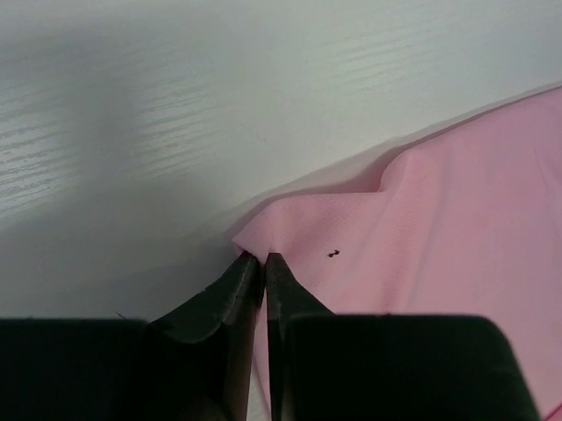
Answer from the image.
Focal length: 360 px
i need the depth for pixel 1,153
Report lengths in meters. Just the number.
0.108
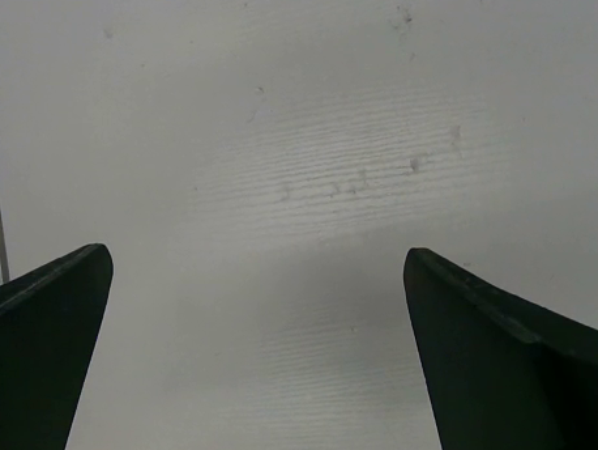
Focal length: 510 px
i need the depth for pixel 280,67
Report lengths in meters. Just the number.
0.309
